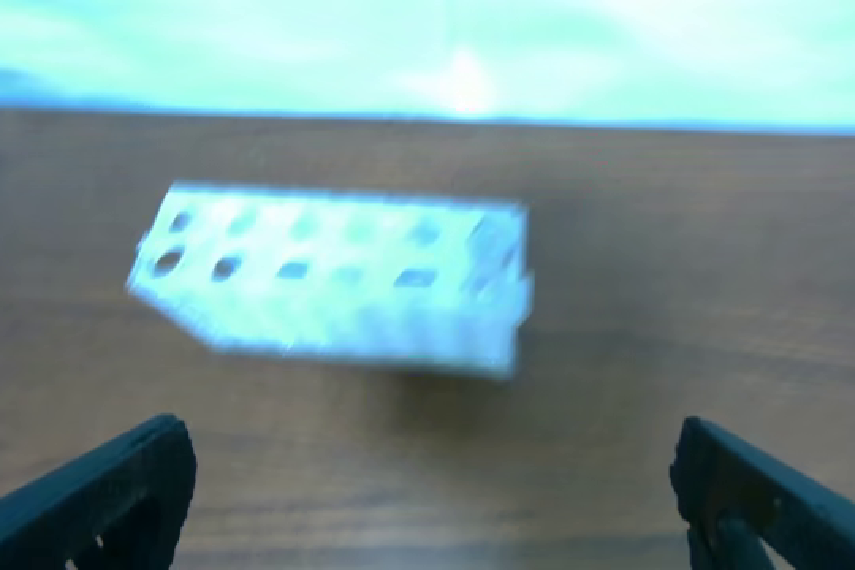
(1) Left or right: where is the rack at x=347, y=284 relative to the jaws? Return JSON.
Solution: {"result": "left"}
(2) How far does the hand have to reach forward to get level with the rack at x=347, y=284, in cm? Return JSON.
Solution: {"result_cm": 13.3}
